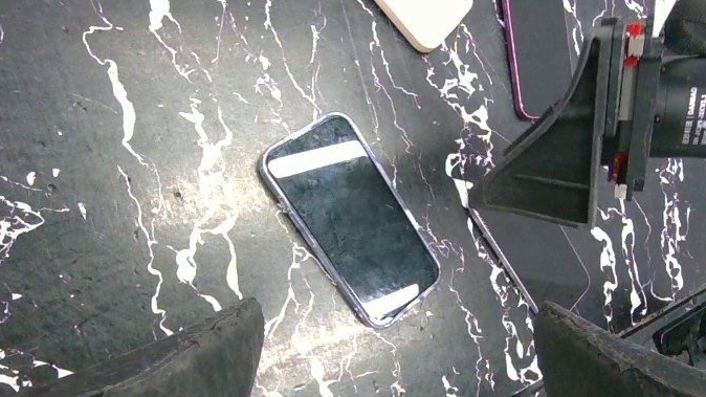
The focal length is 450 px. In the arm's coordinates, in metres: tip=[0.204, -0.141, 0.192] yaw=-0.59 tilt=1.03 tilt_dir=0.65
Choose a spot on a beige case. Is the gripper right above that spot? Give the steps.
Beige case: pixel (426, 19)
Where the gripper would land: (274, 297)
Gap right in the image ≈ 0.112 m
Gap up in the image ≈ 0.222 m
Image right, in the arm's axes = (cos(yaw), sin(yaw)) = (cos(-0.59), sin(-0.59)) = (0.831, -0.556)
Image up, in the arm's axes = (-sin(yaw), cos(yaw)) = (0.556, 0.831)
Move = gap right * image right + gap up * image up = 0.112 * (0.831, -0.556) + 0.222 * (0.556, 0.831) = (0.217, 0.122) m
Target = tip + move = (0.204, -0.141) + (0.217, 0.122) = (0.421, -0.019) m
Length of the move = sqrt(0.217^2 + 0.122^2) = 0.249 m
Lined up (within 0.02 m)? 0.249 >= 0.02, so no
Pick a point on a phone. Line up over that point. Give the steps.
Phone: pixel (325, 177)
Where the gripper would land: (274, 297)
Gap right in the image ≈ 0.029 m
Gap up in the image ≈ 0.082 m
Image right, in the arm's axes = (cos(yaw), sin(yaw)) = (cos(-0.59), sin(-0.59)) = (0.831, -0.556)
Image up, in the arm's axes = (-sin(yaw), cos(yaw)) = (0.556, 0.831)
Move = gap right * image right + gap up * image up = 0.029 * (0.831, -0.556) + 0.082 * (0.556, 0.831) = (0.070, 0.052) m
Target = tip + move = (0.204, -0.141) + (0.070, 0.052) = (0.274, -0.089) m
Length of the move = sqrt(0.070^2 + 0.052^2) = 0.087 m
Lined up before moving (within 0.02 m)? 0.087 >= 0.02, so no
